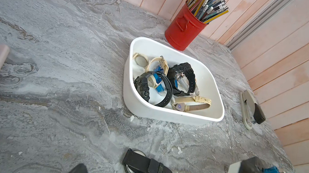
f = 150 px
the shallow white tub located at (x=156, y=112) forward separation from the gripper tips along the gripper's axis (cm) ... 16
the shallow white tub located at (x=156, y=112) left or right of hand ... left
